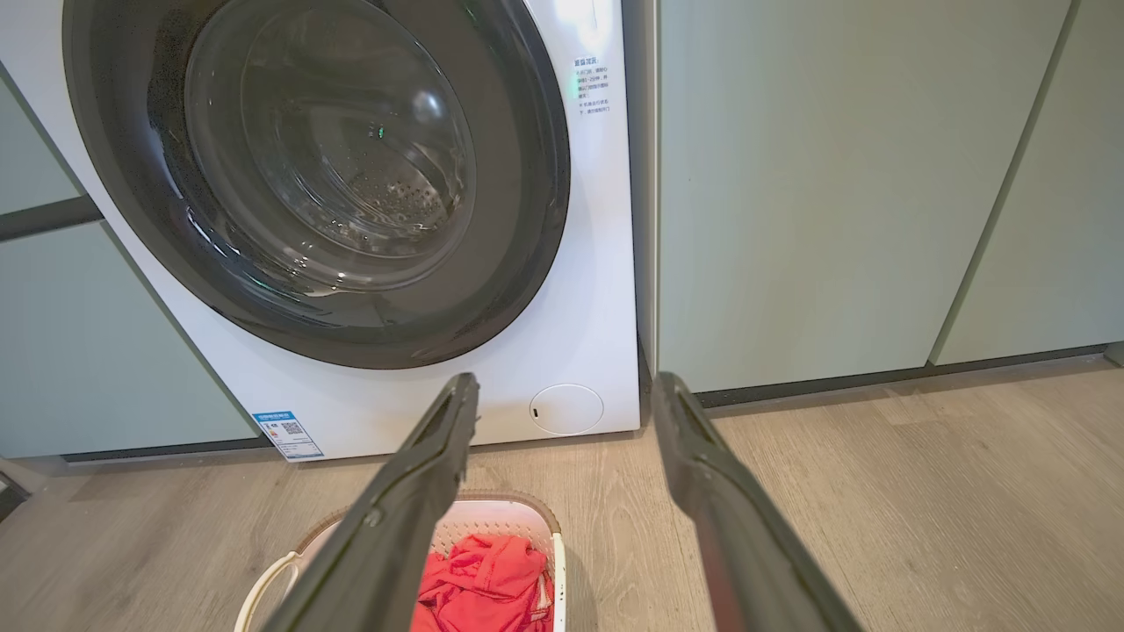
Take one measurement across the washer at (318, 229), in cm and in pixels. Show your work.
Physical span ≈ 60.5 cm
Edges: (113, 229), (631, 229)
Apparent span = 631 - 113 = 518 px
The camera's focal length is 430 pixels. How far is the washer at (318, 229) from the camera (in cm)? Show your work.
Depth = focal length × physical span / apparent span = 430 × 60.5 / 518 = 50.2 cm
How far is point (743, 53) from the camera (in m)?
0.42
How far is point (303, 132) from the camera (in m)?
0.45
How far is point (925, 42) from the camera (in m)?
0.42
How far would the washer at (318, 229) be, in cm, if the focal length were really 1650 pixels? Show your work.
Depth = focal length × physical span / apparent span = 1650 × 60.5 / 518 = 192.7 cm
